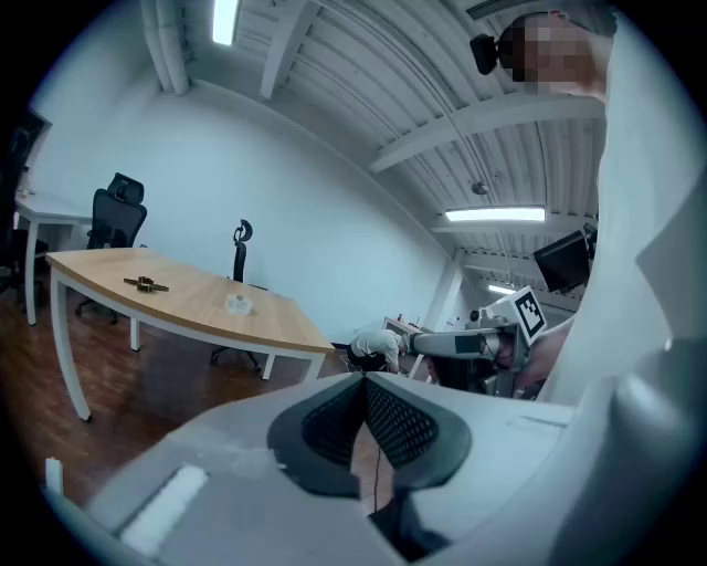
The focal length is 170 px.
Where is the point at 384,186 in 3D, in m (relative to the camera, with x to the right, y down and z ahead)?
(0.424, -1.461, 2.217)

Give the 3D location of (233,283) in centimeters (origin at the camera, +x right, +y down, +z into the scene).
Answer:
(-80.0, -1.5, 95.0)

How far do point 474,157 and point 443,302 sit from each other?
2.904m

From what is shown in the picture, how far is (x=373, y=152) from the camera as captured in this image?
1993 millimetres

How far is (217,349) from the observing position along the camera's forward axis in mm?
1137

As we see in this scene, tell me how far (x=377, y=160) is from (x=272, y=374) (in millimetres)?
2736

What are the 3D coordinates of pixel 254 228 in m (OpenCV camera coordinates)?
(-1.127, -0.640, 1.637)

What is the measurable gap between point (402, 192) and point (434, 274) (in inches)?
76.64

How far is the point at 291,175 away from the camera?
168.4cm

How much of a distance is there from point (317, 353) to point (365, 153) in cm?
248.9

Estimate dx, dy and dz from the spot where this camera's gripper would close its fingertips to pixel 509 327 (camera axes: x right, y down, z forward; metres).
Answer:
(0.173, -0.004, 0.043)

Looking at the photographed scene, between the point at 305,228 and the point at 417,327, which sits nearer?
the point at 305,228

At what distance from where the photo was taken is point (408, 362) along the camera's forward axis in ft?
9.292

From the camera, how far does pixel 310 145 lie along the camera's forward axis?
1.687 metres

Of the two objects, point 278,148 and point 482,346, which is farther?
point 278,148

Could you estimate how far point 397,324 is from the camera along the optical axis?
2.821 m

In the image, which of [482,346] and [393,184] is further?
[393,184]

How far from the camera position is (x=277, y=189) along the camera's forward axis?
65.14 inches

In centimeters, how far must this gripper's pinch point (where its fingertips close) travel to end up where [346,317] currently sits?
248.6

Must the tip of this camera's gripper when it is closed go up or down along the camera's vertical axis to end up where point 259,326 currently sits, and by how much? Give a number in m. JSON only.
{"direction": "down", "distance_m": 0.100}

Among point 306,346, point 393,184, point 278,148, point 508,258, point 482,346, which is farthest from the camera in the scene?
point 508,258

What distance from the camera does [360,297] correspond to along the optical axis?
8.551 ft

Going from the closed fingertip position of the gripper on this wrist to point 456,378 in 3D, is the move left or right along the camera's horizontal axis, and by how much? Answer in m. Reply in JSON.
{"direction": "right", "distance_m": 0.122}

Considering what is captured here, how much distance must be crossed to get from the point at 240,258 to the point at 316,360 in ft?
3.096

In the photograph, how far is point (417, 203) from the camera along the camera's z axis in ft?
8.600

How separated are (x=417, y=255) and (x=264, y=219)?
8.598 feet

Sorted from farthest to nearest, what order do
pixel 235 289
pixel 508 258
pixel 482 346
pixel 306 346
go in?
pixel 508 258
pixel 235 289
pixel 306 346
pixel 482 346
